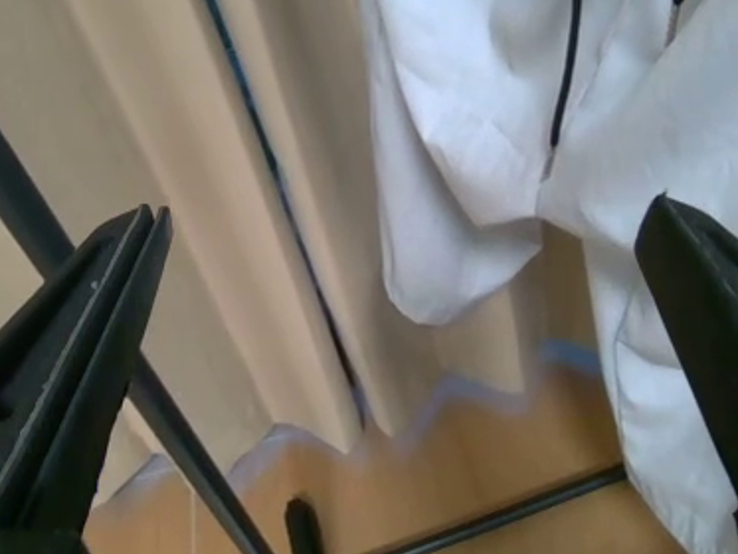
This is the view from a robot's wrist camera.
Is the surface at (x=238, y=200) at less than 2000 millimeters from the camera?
yep
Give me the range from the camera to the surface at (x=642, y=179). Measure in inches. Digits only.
14.0
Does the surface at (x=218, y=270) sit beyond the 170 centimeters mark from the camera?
nope
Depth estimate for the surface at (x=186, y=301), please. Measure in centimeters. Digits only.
75.6
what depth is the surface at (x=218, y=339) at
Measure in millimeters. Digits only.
810
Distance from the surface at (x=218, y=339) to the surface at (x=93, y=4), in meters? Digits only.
0.421
